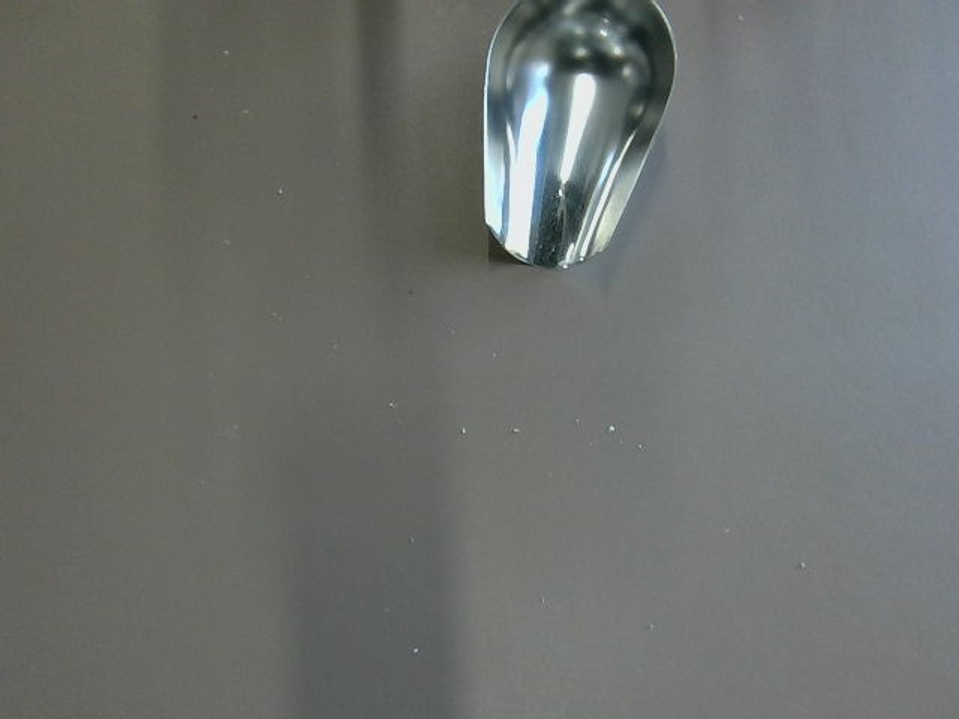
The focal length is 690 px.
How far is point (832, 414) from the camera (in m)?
0.370
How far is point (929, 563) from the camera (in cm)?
35.9
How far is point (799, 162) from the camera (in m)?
0.384
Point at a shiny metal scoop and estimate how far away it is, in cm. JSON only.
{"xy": [580, 71], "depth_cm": 37.4}
